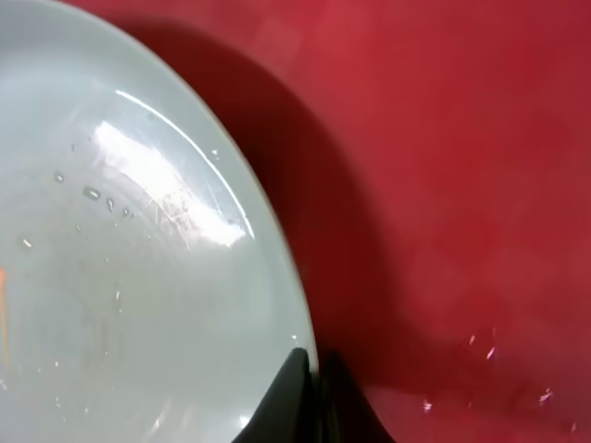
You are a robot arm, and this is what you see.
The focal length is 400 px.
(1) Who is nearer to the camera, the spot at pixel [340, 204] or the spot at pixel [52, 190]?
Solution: the spot at pixel [340, 204]
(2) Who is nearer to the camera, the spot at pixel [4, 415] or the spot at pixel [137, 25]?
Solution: the spot at pixel [137, 25]
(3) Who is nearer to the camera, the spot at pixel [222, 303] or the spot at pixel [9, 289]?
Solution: the spot at pixel [222, 303]
